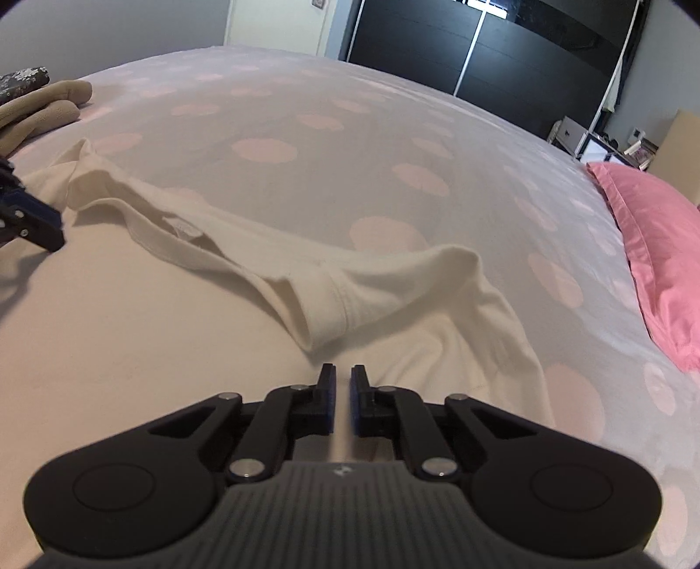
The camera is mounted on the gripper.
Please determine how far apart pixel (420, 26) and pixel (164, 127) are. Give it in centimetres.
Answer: 204.7 centimeters
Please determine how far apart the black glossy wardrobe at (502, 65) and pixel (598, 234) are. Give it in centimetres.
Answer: 178.2 centimeters
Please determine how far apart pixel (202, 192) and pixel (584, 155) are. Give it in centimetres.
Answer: 150.4 centimeters
